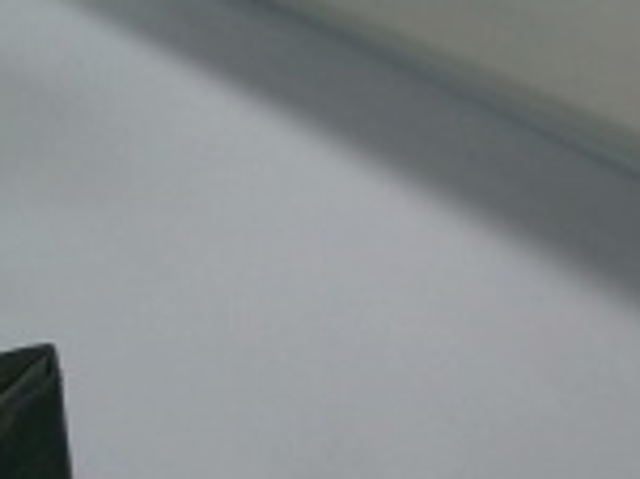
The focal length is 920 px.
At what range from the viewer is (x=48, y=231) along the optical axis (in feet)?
0.951

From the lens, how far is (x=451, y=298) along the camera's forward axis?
24.3 cm

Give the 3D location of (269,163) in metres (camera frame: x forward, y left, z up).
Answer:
(0.299, 0.015, 0.024)

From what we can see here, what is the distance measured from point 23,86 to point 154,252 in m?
0.116

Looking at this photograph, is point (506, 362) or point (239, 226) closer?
point (506, 362)

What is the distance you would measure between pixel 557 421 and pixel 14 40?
0.899 feet

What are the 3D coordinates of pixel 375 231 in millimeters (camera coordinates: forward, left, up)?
(267, -16, 2)

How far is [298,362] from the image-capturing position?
235 mm

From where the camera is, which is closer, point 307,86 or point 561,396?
point 561,396

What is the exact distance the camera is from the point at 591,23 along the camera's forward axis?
0.303 m

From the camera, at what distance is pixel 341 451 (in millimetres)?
212

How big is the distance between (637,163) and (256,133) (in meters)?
0.123

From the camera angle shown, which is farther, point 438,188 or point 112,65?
point 112,65

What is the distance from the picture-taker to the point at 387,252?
0.851ft

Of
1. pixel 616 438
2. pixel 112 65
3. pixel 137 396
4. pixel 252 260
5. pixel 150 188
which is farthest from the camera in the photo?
pixel 112 65

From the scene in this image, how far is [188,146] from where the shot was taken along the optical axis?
1.024 ft

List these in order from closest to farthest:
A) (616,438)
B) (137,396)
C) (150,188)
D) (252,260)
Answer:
(616,438)
(137,396)
(252,260)
(150,188)

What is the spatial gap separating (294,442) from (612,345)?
0.082m

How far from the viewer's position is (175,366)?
24.1cm

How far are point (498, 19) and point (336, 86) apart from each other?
5.9cm

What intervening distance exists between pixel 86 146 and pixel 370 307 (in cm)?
12.8

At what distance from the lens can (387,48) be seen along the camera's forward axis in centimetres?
32.2

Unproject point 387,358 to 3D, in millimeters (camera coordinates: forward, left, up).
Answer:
(231, -18, -30)
